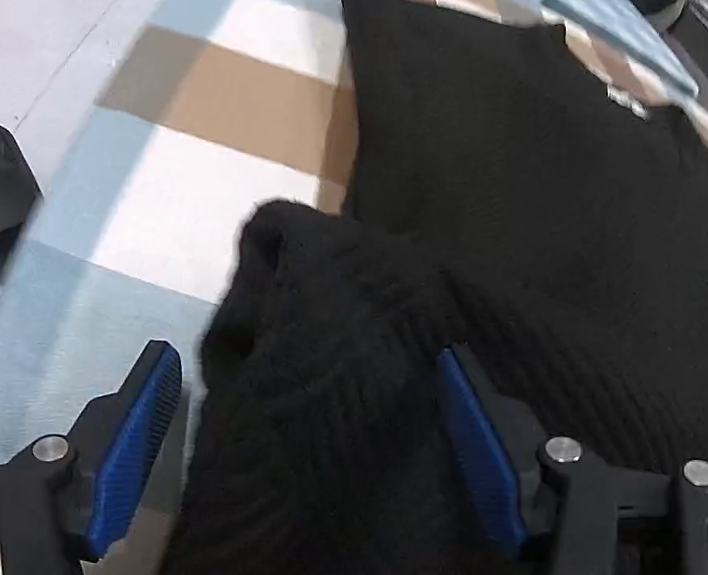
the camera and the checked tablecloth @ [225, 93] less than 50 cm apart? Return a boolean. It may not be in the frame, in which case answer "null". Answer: true
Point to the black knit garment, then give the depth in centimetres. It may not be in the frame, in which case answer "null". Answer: [525, 165], 22 cm
